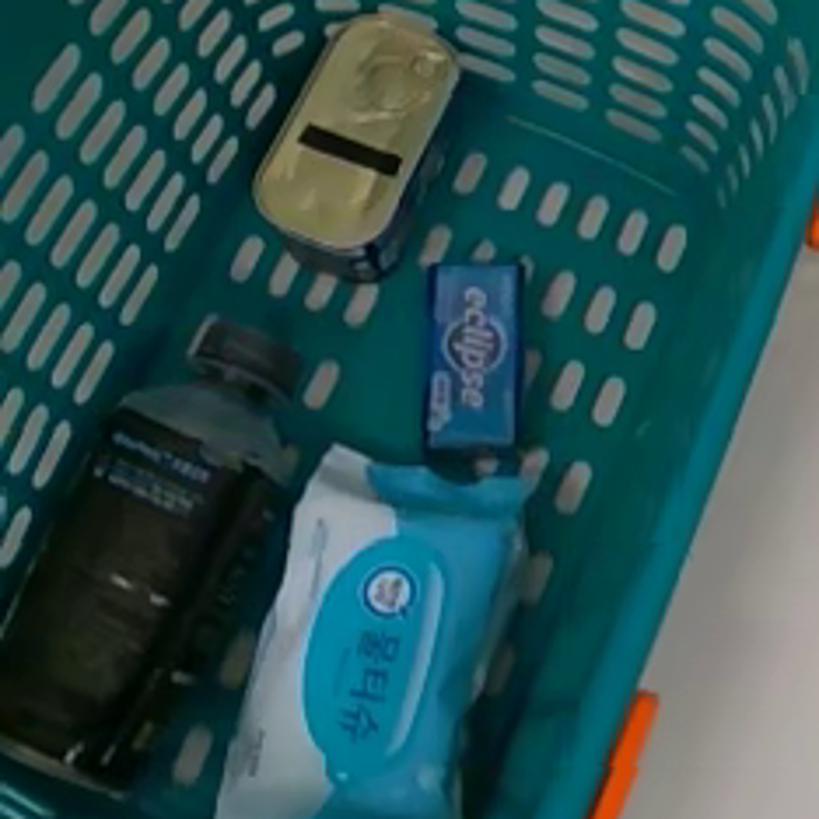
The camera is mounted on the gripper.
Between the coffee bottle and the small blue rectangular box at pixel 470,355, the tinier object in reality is the small blue rectangular box.
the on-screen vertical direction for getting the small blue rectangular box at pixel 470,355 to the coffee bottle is down
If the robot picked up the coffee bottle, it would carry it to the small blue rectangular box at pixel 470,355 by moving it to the right in the frame.
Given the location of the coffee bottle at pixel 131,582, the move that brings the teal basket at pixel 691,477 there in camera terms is 0.177 m left, 0.056 m down and 0.120 m forward.
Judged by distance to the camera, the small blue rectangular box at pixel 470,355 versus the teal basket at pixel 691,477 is farther.
